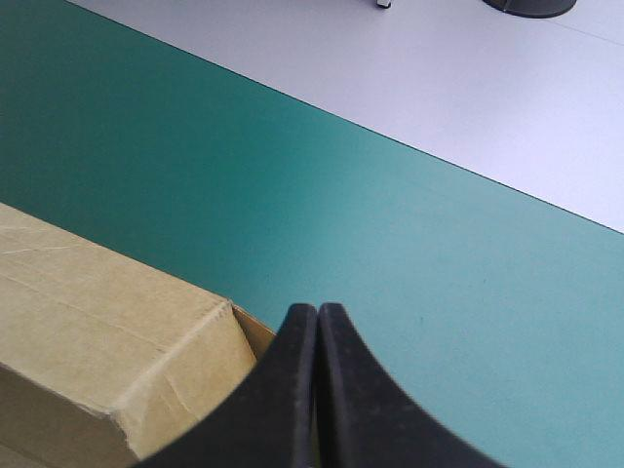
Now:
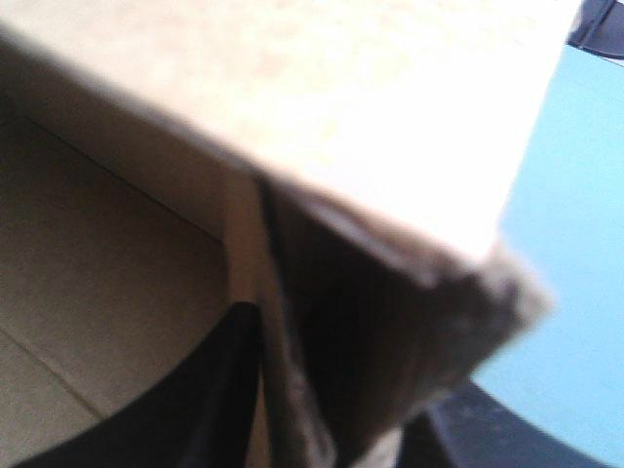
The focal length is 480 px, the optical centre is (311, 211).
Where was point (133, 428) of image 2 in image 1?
on the gripper
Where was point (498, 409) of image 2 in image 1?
on the gripper
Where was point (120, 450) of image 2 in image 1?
on the gripper
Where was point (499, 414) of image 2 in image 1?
on the gripper
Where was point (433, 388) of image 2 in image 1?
on the gripper
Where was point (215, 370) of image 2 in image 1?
on the gripper
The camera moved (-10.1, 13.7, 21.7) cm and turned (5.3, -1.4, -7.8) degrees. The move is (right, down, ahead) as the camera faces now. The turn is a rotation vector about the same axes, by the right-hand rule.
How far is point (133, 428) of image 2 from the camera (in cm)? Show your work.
In image 1: it moves with the camera, so can't triangulate
Depth ≈ 6.7 cm
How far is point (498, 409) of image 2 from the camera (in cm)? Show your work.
In image 1: it moves with the camera, so can't triangulate
Depth ≈ 7.6 cm
